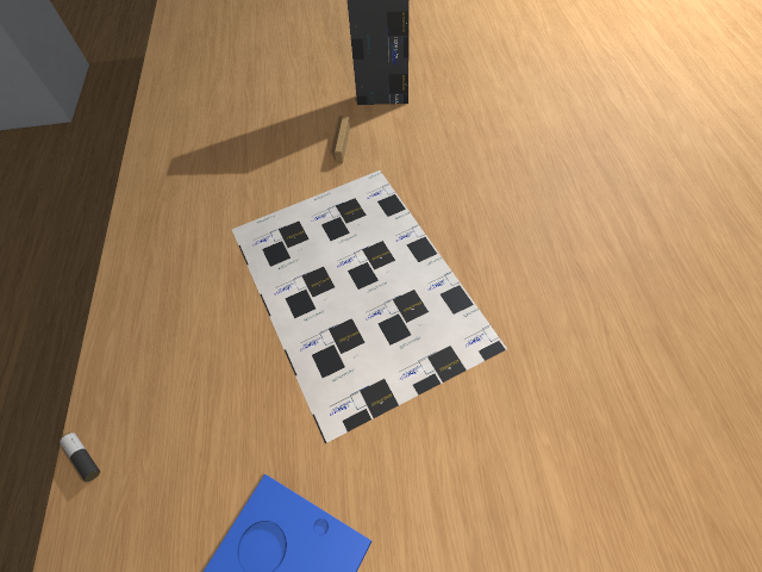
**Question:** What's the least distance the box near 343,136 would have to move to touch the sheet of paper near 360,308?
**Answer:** 36mm

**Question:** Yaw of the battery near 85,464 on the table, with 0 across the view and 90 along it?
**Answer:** 44°

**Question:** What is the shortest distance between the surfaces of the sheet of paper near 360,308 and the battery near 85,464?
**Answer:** 198mm

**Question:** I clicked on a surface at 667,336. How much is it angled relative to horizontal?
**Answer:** 0°

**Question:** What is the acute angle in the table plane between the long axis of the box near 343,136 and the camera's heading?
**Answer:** 10°

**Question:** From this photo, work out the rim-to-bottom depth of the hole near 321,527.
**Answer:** 4mm

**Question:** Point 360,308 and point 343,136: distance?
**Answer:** 258mm

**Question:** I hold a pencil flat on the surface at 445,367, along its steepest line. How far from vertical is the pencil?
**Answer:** 90°

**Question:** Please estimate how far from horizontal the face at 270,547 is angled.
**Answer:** 0°

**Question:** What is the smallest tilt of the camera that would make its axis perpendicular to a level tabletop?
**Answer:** 32°

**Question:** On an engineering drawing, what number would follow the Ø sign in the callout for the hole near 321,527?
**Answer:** 13mm

